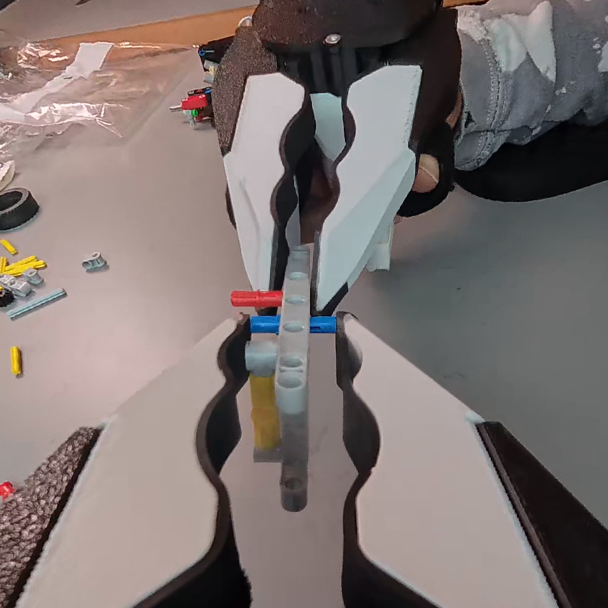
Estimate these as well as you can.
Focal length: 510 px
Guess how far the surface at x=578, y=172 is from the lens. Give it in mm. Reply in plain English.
In this image, the depth of the surface at x=578, y=172 is roughly 334 mm.
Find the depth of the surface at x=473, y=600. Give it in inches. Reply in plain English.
In camera coordinates, the surface at x=473, y=600 has a depth of 2.4 in.
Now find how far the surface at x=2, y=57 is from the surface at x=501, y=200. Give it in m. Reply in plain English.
distance from the surface at x=501, y=200 to the surface at x=2, y=57 is roughly 0.617 m
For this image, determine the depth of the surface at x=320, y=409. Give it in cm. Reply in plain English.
The surface at x=320, y=409 sits 24.8 cm from the camera.
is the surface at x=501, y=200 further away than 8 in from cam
yes
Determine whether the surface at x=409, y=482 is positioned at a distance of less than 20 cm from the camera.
yes
